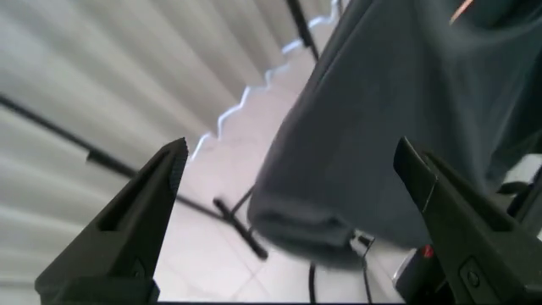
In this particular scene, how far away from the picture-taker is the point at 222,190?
1.404 metres

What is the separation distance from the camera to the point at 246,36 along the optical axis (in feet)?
4.635

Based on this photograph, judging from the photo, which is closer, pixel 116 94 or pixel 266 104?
pixel 116 94

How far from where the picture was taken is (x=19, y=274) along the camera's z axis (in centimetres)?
127.8

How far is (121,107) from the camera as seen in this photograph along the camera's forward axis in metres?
1.240

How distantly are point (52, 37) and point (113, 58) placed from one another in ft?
0.675

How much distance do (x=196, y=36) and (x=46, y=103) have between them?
26.49 inches

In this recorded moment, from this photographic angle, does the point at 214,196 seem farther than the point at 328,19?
No

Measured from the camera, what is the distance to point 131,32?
3.623ft

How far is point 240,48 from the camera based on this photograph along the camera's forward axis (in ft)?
4.589

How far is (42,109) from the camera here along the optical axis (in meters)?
1.044

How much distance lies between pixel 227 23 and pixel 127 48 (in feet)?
1.524

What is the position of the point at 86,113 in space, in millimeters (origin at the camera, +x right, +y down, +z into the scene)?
(-785, -173, 1164)

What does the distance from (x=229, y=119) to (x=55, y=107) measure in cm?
82.2

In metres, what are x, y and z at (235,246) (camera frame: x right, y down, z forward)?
(-0.154, 0.416, 1.226)

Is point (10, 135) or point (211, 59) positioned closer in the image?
point (10, 135)

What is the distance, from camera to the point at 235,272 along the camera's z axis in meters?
1.168

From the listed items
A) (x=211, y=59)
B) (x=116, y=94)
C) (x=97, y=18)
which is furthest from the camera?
(x=211, y=59)

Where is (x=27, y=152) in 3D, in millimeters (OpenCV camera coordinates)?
(-970, -8, 1083)

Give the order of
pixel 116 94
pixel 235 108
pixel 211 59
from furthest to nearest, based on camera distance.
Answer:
1. pixel 235 108
2. pixel 211 59
3. pixel 116 94

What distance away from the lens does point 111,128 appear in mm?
1261

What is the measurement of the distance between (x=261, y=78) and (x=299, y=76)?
0.716ft

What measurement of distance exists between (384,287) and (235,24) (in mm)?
1266
